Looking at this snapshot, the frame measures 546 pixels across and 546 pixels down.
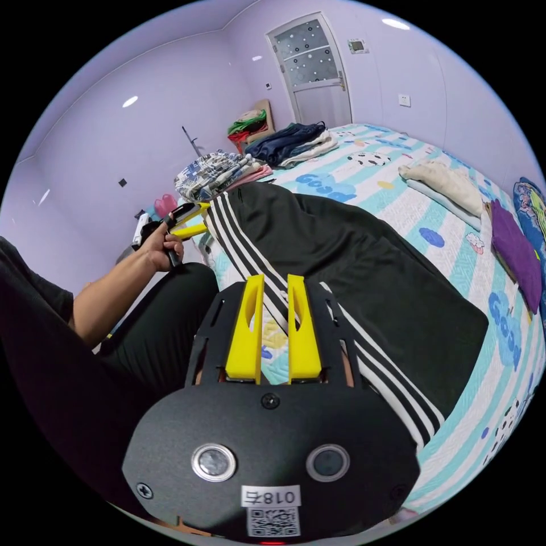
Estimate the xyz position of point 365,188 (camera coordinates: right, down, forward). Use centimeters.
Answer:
(25.1, -24.5, 35.7)

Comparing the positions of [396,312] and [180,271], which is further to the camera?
[180,271]

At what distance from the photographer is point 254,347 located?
0.225 ft

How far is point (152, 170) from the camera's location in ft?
4.508

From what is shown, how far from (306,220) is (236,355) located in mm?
297

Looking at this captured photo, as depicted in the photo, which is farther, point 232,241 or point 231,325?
point 232,241

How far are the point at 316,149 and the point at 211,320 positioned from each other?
0.727 meters

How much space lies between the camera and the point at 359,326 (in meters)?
0.195

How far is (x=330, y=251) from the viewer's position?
262mm

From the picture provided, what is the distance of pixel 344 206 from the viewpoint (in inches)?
11.48

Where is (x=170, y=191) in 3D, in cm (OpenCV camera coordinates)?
(-135.5, -113.6, 166.6)

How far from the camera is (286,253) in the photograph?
279 millimetres

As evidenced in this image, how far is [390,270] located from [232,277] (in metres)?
0.287

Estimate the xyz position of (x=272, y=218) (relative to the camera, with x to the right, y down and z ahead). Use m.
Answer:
(-0.002, -0.124, 0.318)

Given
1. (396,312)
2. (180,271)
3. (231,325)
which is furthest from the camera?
(180,271)

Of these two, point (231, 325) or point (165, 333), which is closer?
point (231, 325)

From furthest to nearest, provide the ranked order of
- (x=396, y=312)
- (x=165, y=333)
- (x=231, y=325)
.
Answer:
(x=165, y=333), (x=396, y=312), (x=231, y=325)

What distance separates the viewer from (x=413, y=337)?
0.161 m

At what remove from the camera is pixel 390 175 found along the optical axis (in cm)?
36.6

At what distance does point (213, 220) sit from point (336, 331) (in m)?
0.355

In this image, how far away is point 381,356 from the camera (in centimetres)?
16.5

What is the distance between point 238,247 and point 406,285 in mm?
300

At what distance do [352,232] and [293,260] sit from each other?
4.91 inches
